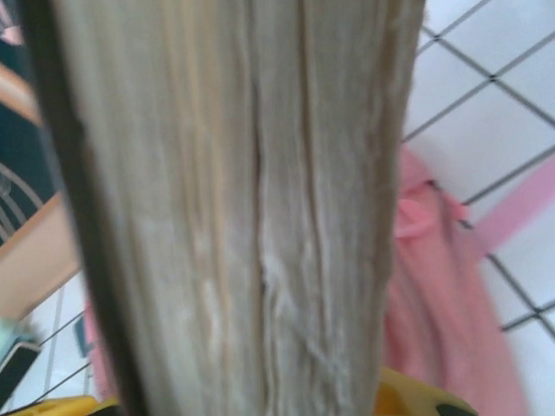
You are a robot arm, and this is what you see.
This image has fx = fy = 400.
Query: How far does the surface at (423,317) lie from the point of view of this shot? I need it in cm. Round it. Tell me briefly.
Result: Roughly 27cm.
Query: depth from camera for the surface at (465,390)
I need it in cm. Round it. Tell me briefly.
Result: Somewhere near 26cm.
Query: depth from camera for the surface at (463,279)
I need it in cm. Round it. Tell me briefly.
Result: Maybe 29cm.
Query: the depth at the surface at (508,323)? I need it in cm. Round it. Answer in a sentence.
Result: I'd say 27cm.
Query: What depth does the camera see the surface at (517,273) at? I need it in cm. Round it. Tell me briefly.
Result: Close to 28cm.
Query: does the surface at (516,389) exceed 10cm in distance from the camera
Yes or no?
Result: Yes.
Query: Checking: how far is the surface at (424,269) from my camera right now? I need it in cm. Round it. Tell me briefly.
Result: Close to 28cm.
